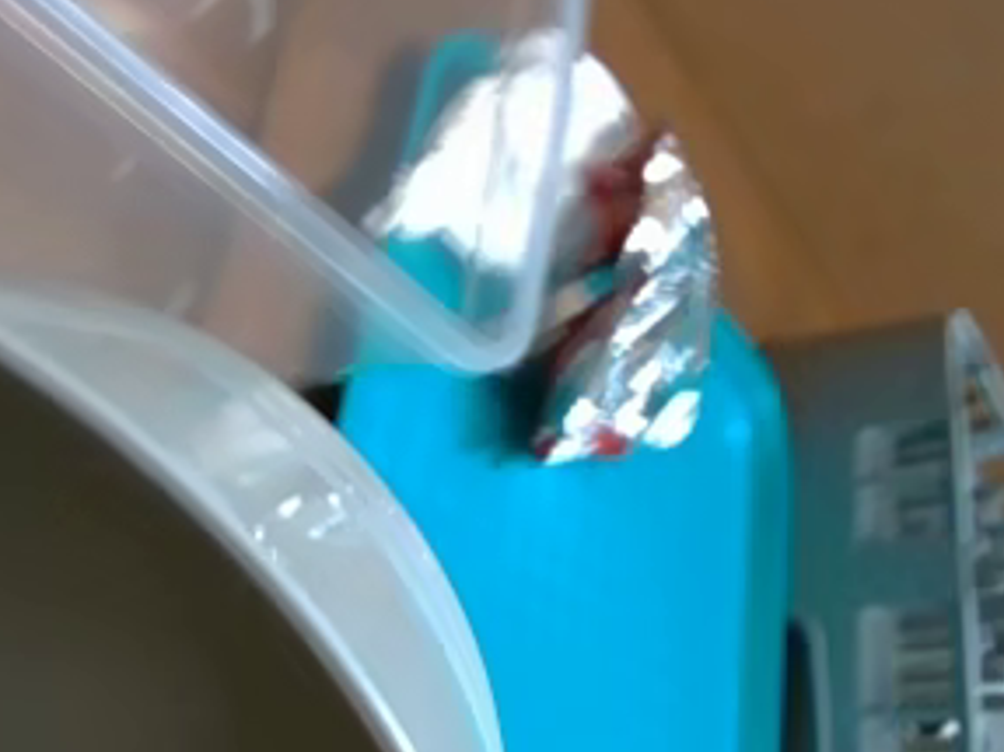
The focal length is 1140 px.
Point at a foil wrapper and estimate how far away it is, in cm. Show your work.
Pixel: (620, 407)
Opposite edges: (608, 455), (685, 160)
Size in pixels = √((685 - 608)² + (455 - 160)²) = 305 px
Physical size ≈ 10.5 cm
Distance from the camera = focal length · physical size / size in pixels = 1140 · 10.5 / 305 = 39.2 cm
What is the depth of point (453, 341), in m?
0.222
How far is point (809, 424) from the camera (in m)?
0.588
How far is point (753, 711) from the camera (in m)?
0.520
